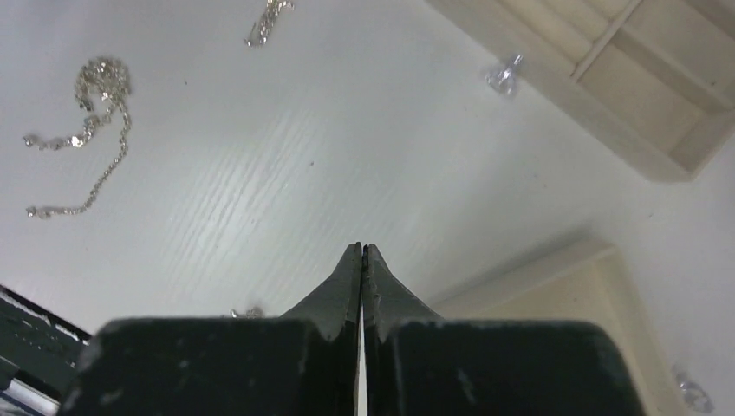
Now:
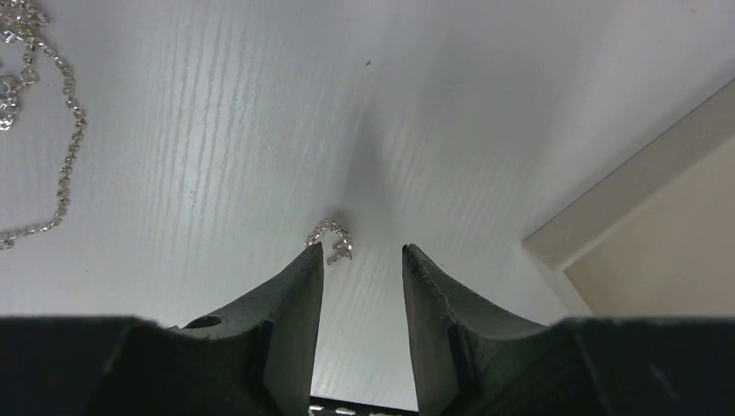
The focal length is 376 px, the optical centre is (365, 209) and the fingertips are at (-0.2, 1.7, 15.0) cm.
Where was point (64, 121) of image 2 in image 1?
[113, 150]
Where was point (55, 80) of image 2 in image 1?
[119, 125]
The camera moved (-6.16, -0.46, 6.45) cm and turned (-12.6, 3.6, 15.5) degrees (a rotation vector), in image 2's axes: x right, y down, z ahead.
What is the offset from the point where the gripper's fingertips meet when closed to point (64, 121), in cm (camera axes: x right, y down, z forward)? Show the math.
Match in image 1: (113, 150)
Lens distortion: small
Corrected for the turn = (113, 150) rotated by (12.6, -3.6, -15.5) degrees = (47, 138)
Parallax in x = 47 - 64 = -17 px
Pixels from centre = 47 - 365 = -318 px
Depth = (focal length * move right - pixels from centre * move ahead) / parallax = (376 * (-6.16) - (-318) * 6.45) / (-17) = (-2316.16 - (-2051.1)) / (-17) = -265.06 / (-17) = 15.6 cm
Right of the camera: about -12.7 cm
Down from the camera: about -3.7 cm
Offset = (right, down, depth) - fingertips = (-12.7, -3.7, 15.6) - (-0.2, 1.7, 15.0) = (-12.5, -5.4, 0.6) cm
Between the fingers? no
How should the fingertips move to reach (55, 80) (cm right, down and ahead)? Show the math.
Match in image 1: (119, 125)
Lens distortion: small, but the parallax is too slight for a reliable depth
Depth by eye: about 14.5 cm
Right of the camera = (x - centre x) * depth / focal length = (55 - 365) * 14.5 / 376 = -12.0 cm
Down from the camera = (y - centre y) * depth / focal length = (80 - 209) * 14.5 / 376 = -5.0 cm
Offset = (right, down, depth) - fingertips = (-12.0, -5.0, 14.5) - (-0.2, 1.7, 15.0) = (-11.8, -6.7, -0.5) cm
Between the fingers? no
